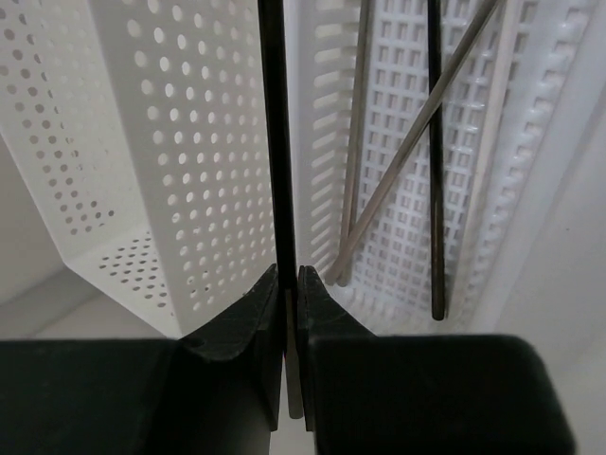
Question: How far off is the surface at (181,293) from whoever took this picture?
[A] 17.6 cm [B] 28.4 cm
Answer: [A] 17.6 cm

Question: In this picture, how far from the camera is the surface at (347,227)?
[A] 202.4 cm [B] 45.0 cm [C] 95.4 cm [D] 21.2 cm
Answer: [D] 21.2 cm

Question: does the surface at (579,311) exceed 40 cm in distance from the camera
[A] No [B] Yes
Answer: [A] No

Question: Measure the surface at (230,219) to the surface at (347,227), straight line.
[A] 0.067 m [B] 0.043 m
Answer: [A] 0.067 m

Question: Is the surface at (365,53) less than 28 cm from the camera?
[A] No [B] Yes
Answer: [B] Yes

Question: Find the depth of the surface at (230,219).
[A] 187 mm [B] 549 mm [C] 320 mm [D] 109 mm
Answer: [A] 187 mm

